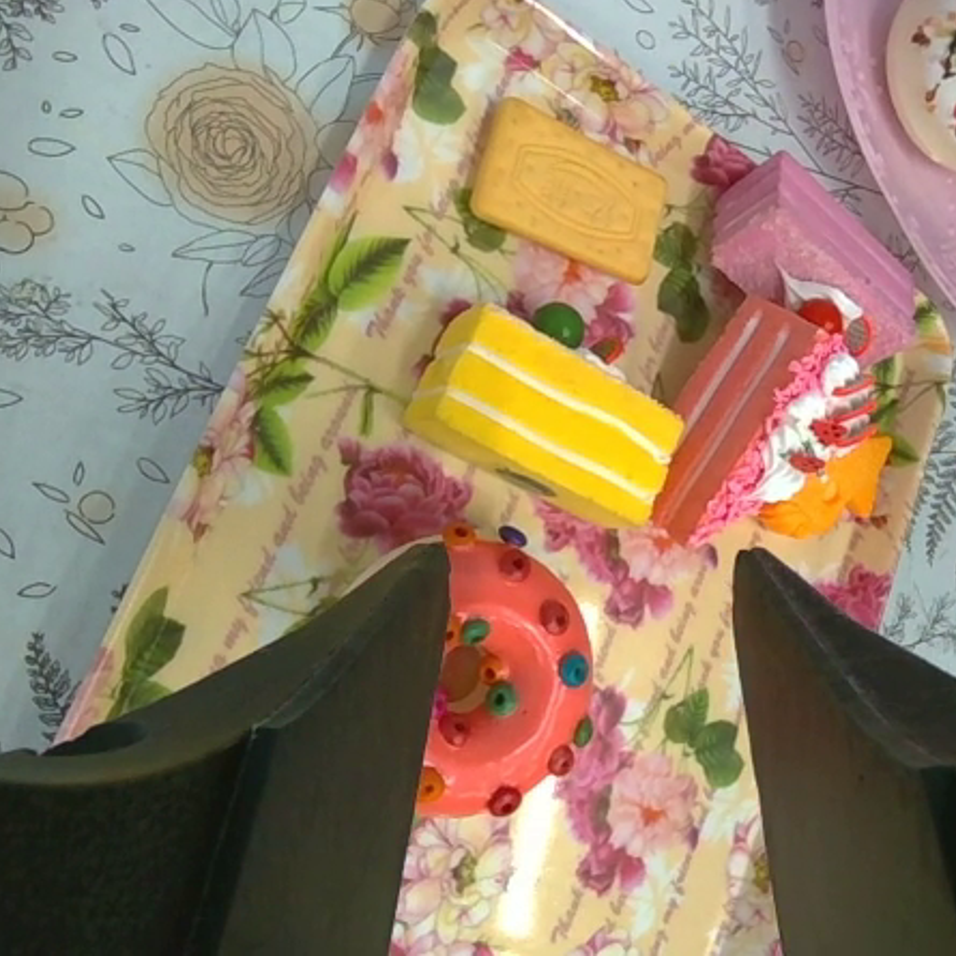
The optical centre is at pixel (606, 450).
What would the camera-frame (x right, y down, z forward) coordinates of the yellow cake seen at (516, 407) be, in millimeters, if you shifted the origin to the gripper's fingertips?
=> -19, -29, 75
